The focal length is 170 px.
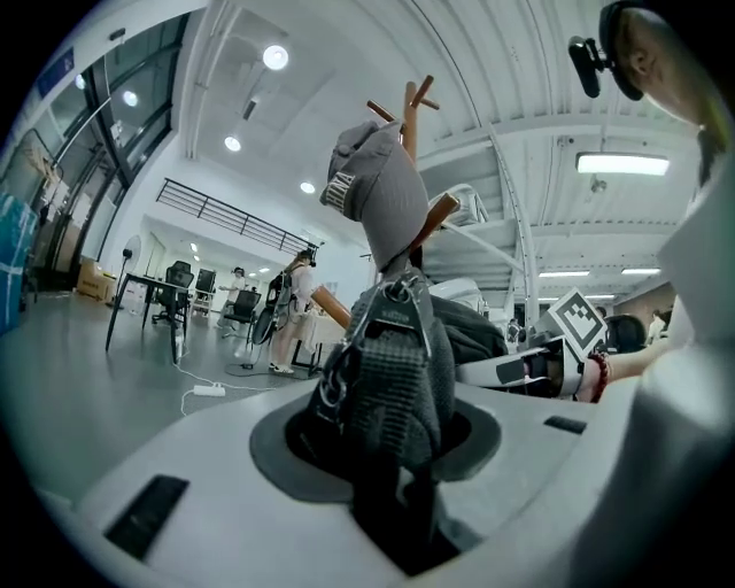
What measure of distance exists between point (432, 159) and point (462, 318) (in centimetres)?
89.9

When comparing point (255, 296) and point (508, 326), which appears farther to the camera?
point (255, 296)

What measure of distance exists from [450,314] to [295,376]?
6.912 feet

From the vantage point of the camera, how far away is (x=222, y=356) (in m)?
1.68

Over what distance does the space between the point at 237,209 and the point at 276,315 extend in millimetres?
4610

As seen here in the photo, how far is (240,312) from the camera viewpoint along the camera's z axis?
109.02 inches

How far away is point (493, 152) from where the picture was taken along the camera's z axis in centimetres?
55.6

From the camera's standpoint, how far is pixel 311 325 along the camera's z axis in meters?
1.81

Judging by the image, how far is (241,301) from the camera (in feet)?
9.36

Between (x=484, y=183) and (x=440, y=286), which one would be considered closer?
(x=440, y=286)

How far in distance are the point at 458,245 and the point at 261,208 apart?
236.51 inches

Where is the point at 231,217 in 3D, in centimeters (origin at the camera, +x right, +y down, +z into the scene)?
(-404.1, -211.0, 403.4)

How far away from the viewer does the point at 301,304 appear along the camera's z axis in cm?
184.6

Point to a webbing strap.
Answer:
(396,380)

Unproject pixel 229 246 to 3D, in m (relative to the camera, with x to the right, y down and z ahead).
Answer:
(-3.988, -1.235, 4.030)

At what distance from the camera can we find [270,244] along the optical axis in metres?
5.04

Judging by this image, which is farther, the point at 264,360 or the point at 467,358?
the point at 264,360

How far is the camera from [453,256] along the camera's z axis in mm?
824
